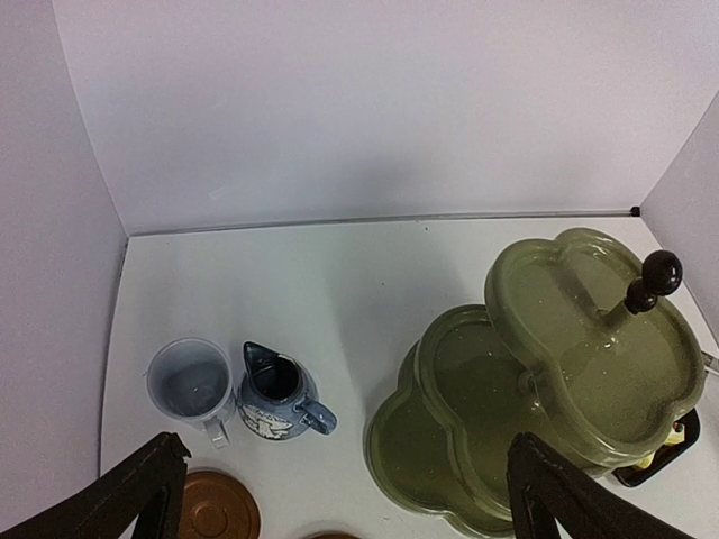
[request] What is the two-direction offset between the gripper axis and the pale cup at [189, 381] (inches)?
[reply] 6.9 left; 7.6 down
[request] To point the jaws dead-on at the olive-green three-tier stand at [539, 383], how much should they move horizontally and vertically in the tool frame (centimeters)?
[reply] 11.5 right; 6.5 down
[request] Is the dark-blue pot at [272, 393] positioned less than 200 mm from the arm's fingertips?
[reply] No.
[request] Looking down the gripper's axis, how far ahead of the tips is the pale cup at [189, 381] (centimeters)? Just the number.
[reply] 22.8
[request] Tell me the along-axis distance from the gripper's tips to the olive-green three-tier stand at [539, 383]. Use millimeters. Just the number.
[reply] 92
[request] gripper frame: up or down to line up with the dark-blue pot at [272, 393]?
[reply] down
